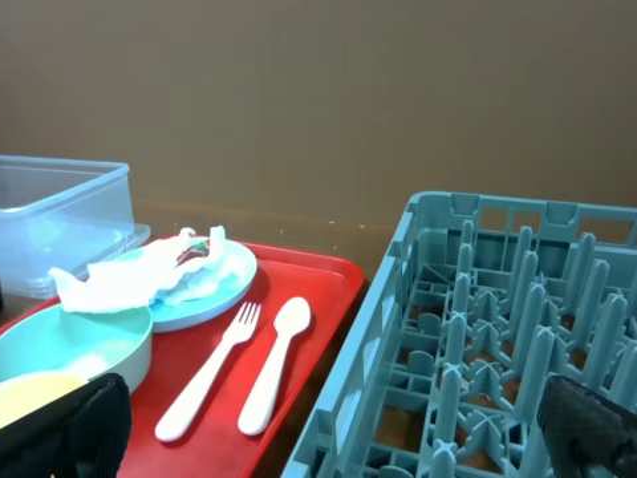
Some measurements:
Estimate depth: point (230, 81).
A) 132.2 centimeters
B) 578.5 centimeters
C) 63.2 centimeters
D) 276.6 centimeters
C)
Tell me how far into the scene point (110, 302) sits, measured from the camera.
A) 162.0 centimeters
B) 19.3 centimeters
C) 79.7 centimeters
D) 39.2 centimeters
D)
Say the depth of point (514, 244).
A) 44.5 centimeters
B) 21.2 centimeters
A)
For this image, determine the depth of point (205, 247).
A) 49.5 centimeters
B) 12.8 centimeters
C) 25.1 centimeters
A)
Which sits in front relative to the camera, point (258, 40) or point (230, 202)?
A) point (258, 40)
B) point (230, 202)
A)
